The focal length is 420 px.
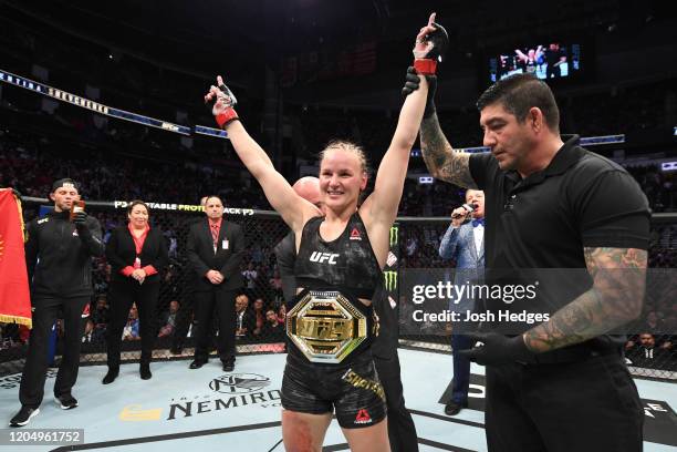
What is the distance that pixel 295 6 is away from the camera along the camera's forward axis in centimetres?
1688

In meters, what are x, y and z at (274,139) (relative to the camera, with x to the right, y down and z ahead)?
(-2.92, -3.99, 19.39)

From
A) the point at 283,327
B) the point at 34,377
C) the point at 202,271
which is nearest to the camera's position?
the point at 34,377

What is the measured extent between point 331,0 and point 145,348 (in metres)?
15.7

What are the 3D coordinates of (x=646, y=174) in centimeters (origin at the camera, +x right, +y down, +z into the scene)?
(1277, -213, 1750)

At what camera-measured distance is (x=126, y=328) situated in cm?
654

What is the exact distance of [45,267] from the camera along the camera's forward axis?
3.38m

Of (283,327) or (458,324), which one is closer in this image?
(458,324)

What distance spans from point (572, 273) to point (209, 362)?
434 centimetres

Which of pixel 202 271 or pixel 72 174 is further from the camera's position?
pixel 72 174

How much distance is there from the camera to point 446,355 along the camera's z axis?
498cm

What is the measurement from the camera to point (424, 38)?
64.7 inches

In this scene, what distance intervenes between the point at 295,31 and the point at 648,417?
717 inches

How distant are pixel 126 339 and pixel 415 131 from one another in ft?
18.4

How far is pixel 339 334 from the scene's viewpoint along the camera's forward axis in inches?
59.1

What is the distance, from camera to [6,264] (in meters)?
3.34

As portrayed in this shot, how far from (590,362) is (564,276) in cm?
24

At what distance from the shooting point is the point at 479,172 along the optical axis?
161cm

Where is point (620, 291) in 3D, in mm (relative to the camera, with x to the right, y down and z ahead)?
(694, 162, 1041)

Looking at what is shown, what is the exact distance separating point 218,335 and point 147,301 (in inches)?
33.8

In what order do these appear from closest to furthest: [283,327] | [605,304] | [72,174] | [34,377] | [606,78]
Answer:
[605,304] < [34,377] < [283,327] < [72,174] < [606,78]

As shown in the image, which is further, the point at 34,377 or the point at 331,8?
the point at 331,8

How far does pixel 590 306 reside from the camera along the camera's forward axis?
106 centimetres
